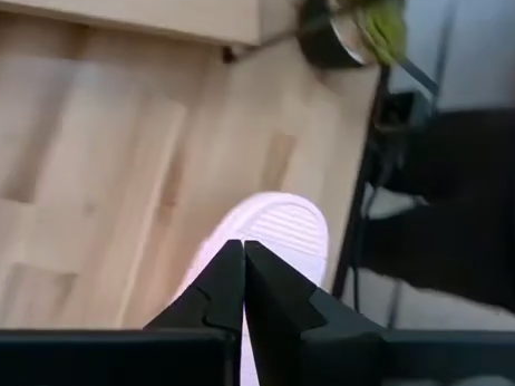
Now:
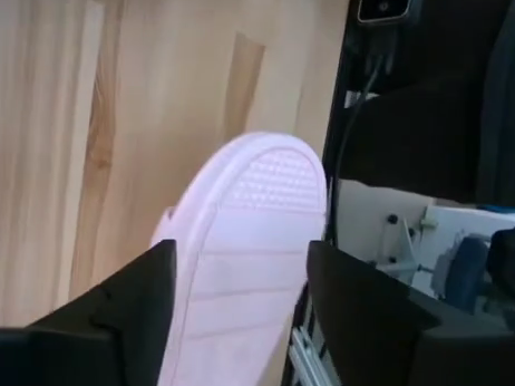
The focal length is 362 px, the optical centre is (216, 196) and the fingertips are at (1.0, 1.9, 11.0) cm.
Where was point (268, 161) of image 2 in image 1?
[279, 210]
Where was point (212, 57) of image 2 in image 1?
[255, 143]
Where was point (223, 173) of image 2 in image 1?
[244, 215]
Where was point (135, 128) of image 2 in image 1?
[196, 183]
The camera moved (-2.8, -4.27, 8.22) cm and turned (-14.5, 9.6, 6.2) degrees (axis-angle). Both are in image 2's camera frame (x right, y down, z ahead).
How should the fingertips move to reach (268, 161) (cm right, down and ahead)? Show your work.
Same point in image 1: (279, 210)
Lens distortion: small
With the camera's turn undone = (279, 210) rotated by (14.5, -9.6, -6.2) degrees = (214, 114)
Parallax in x = 214 - 268 = -54 px
Pixels from centre = 214 - 216 = -2 px
Depth = (focal length * move right - pixels from centre * move ahead) / parallax = (362 * (-2.8) - (-2) * 8.22) / (-54) = (-1013.6 - (-16.44)) / (-54) = -997.16 / (-54) = 18.5 cm
Right of the camera = (x - centre x) * depth / focal length = (268 - 216) * 18.5 / 362 = 2.7 cm
Down from the camera = (y - centre y) * depth / focal length = (161 - 196) * 18.5 / 362 = -1.8 cm
From the fingertips = (right, down, depth) - fingertips = (2.7, -1.8, 18.5) - (1.0, 1.9, 11.0) = (1.7, -3.7, 7.5) cm
Between the fingers? no
